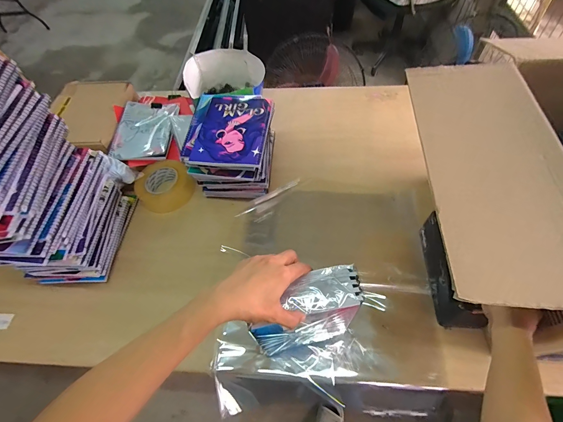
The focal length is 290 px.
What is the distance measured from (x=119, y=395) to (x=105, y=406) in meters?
0.01

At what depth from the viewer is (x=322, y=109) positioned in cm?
93.3

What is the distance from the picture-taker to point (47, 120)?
1.634 feet

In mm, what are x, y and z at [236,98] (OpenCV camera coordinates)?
(-109, -272, 702)

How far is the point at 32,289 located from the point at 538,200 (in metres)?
0.93

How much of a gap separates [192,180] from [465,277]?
627 millimetres

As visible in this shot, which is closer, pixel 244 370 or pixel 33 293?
pixel 244 370

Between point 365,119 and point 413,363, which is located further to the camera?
point 365,119

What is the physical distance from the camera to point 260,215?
735 mm

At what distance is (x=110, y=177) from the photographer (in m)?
0.69

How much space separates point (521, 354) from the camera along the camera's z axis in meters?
0.33

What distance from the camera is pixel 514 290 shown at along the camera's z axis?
0.962 feet

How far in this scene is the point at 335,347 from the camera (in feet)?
1.72

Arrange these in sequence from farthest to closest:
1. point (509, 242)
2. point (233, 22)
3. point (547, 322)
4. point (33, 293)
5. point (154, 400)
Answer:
1. point (233, 22)
2. point (154, 400)
3. point (33, 293)
4. point (547, 322)
5. point (509, 242)

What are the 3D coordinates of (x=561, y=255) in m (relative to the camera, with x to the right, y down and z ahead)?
(0.293, 0.047, 0.305)

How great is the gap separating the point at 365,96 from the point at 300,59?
14.06 inches

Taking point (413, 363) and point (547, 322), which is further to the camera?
point (413, 363)

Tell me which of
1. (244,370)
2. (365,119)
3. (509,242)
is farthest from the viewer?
(365,119)

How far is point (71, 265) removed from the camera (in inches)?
22.95

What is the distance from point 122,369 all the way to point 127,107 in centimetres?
86.4

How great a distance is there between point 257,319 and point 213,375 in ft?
0.98

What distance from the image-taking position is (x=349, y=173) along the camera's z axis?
792mm

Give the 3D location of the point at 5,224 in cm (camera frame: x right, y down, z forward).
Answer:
(-40.9, 2.1, 43.2)
